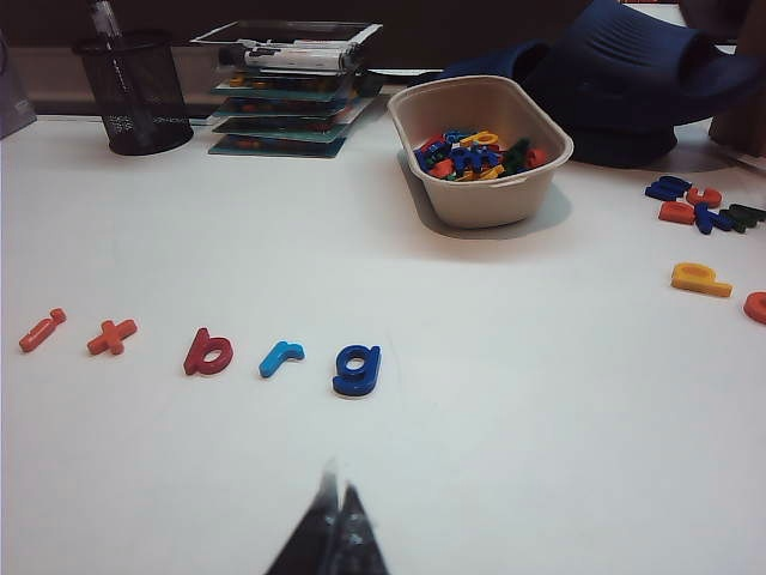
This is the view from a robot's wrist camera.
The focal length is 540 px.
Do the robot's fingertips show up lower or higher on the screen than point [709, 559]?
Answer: higher
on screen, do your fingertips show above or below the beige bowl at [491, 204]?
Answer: below
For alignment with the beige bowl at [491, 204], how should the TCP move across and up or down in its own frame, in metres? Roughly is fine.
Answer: right: 0.07 / down: 0.07
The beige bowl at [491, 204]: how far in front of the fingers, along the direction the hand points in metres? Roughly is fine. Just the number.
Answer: 0.29
